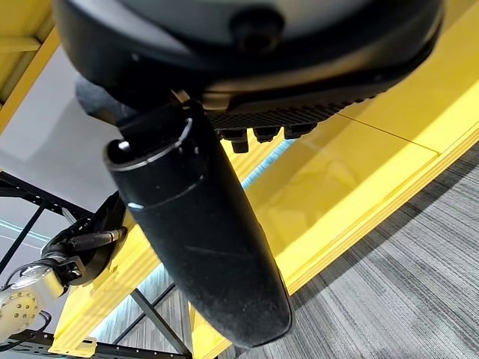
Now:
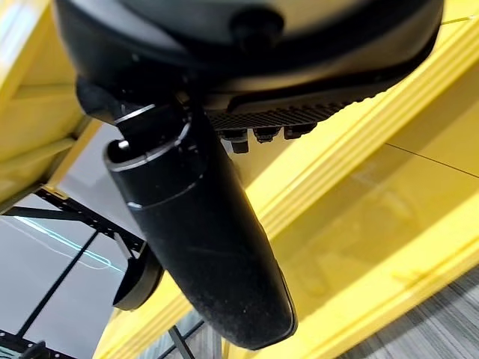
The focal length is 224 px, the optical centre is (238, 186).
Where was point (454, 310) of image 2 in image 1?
[382, 250]
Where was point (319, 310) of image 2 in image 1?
hidden
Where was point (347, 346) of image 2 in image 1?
[297, 287]
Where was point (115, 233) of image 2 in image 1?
[63, 209]
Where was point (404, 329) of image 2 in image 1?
[343, 269]
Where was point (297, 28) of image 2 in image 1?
on the gripper
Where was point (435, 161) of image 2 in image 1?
[369, 126]
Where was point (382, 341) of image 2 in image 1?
[326, 281]
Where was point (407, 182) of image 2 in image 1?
[346, 145]
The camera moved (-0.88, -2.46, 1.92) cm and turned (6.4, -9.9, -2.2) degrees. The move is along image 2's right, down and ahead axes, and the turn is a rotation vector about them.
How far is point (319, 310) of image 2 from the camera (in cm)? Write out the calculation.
In image 1: hidden, so can't triangulate
Depth ≈ 56.2 cm
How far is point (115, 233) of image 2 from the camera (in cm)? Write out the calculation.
In image 1: (63, 209)
Lens distortion: small
Without the rotation = (63, 209) rotated by (-6.4, 9.9, 2.2) degrees = (115, 225)
Shift in y = 225 - 233 = -8 px, too small to triangulate
Depth ≈ 81.7 cm
